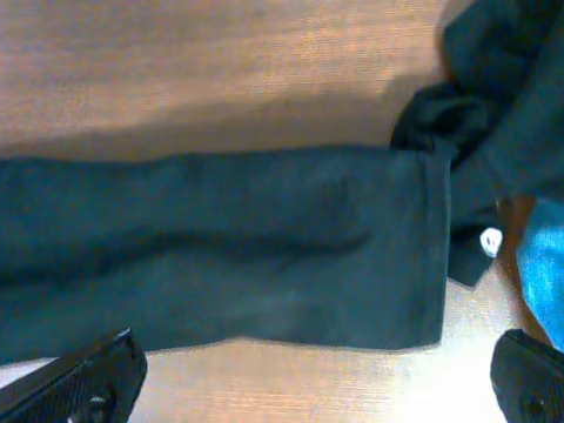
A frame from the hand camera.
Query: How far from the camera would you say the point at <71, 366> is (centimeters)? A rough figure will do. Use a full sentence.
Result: The distance from the camera to the point at <71, 366> is 8 cm.
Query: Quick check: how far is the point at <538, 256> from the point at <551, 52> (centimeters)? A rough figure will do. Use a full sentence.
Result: As the crow flies, the point at <538, 256> to the point at <551, 52> is 12 cm.
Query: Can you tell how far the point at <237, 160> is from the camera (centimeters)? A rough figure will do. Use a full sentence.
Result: In this image, the depth of the point at <237, 160> is roughly 25 cm.
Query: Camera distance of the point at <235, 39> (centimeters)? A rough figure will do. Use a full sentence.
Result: The camera sees the point at <235, 39> at a depth of 29 cm.
